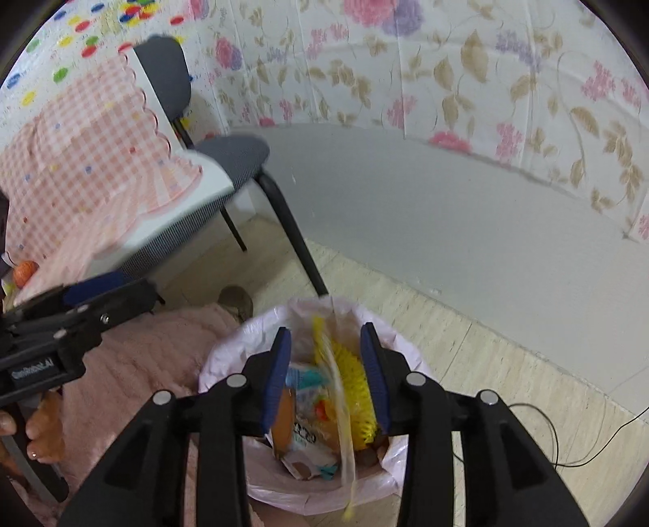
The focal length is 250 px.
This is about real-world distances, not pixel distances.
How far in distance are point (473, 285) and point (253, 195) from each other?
2.841ft

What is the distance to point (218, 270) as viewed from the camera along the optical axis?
2.805 feet

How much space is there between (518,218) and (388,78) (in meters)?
0.33

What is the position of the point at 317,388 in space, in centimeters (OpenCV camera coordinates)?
(-0.8, 15.4, 31.0)

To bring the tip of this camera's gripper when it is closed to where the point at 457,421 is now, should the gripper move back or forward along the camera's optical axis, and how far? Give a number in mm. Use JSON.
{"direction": "back", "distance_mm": 68}

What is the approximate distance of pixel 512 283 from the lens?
40.8 cm

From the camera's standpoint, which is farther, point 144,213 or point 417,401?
point 144,213

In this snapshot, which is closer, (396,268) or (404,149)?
(404,149)

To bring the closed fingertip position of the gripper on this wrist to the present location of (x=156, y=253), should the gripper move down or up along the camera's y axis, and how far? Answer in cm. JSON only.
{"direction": "up", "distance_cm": 5.7}

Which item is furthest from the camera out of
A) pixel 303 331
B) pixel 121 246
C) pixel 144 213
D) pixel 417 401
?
pixel 303 331

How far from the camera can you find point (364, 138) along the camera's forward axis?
0.45 metres

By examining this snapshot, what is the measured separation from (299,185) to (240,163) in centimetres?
46.6

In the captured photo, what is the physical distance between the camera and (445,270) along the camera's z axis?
1.739 ft

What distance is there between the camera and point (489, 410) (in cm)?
5.6

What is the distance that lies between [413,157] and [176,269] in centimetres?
92.7

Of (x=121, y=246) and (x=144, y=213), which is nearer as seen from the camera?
(x=121, y=246)

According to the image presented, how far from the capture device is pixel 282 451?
29.1 centimetres

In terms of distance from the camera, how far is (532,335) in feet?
1.40

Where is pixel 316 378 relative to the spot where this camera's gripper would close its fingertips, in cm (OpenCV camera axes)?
(-1.0, 10.6, 19.0)

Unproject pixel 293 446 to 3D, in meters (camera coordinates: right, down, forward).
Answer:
(-0.043, 0.247, 0.294)

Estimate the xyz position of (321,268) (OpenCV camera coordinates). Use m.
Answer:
(-0.007, -0.015, 0.775)

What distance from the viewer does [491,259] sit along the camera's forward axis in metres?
0.42

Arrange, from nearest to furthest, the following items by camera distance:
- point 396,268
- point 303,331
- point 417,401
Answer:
point 417,401, point 303,331, point 396,268

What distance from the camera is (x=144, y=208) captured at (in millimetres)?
223

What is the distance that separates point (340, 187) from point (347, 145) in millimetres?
124

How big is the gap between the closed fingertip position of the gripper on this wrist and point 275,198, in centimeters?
21.4

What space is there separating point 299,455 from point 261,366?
304 mm
